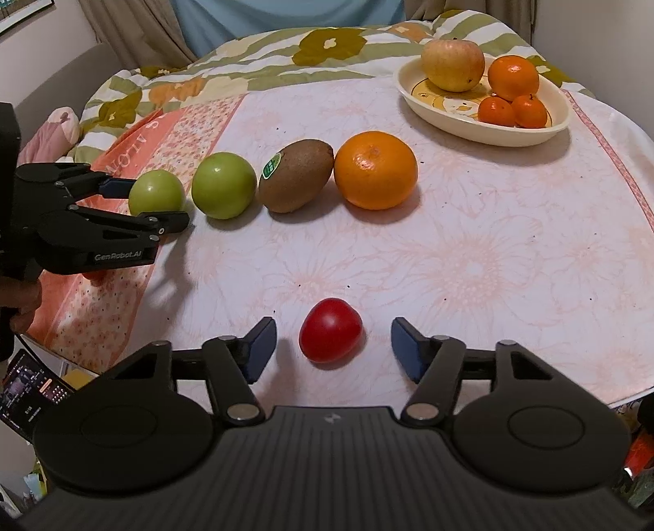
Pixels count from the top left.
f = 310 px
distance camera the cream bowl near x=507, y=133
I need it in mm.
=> 203 mm
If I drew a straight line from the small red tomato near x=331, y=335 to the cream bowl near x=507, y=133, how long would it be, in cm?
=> 20.5 cm
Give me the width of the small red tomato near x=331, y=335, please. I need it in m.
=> 0.036 m
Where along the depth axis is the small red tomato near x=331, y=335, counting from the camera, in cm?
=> 14.9 cm
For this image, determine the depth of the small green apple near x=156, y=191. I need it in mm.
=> 218 mm
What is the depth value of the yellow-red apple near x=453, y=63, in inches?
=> 10.0 in
